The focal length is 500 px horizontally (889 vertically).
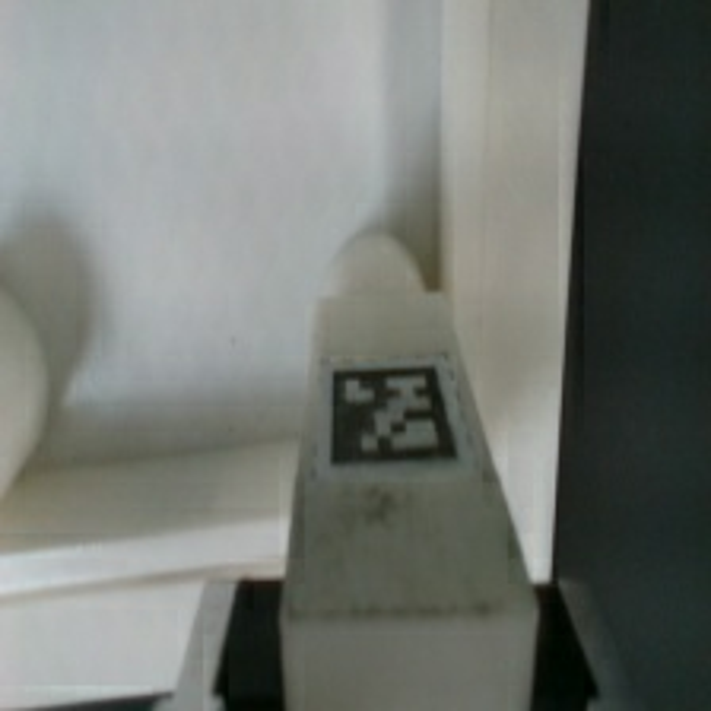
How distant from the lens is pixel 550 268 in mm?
122

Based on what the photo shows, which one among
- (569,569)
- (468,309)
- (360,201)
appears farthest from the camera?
(569,569)

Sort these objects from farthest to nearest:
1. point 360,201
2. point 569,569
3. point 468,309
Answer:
point 569,569 > point 360,201 > point 468,309

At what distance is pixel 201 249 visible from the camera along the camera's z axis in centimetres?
14.9

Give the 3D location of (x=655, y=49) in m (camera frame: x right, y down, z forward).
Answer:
(0.082, -0.047, 0.140)

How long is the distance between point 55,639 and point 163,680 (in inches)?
1.27

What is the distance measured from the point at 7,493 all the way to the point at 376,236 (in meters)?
0.13

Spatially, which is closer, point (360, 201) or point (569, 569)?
point (360, 201)

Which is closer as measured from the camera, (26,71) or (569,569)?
(26,71)

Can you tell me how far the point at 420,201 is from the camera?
14.7 cm

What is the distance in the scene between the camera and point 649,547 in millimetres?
176

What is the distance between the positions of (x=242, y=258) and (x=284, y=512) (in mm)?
44

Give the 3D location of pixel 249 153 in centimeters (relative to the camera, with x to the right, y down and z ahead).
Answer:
(-3.2, -3.1, 14.3)

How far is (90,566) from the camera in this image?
0.15 meters

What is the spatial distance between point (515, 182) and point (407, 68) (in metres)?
0.04

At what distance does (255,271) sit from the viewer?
0.15 m

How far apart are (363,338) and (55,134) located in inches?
4.00

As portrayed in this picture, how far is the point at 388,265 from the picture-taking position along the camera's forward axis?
0.14 meters

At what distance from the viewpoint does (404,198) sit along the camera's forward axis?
0.15 meters

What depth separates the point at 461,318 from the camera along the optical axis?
12.6 cm

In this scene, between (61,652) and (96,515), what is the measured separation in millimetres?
25

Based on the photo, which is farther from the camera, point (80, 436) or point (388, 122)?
point (80, 436)

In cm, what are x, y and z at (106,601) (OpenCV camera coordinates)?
(-7.5, 4.1, 14.8)
